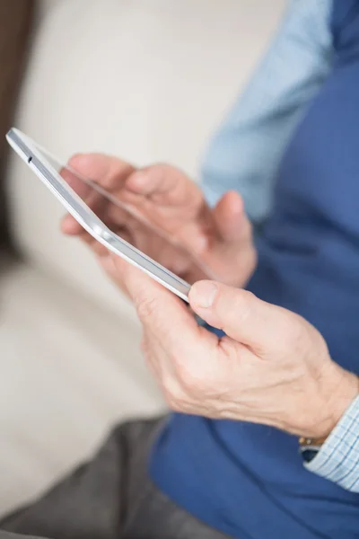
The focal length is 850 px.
the silver tablet located at (x=87, y=214) z-depth: 22.4 in
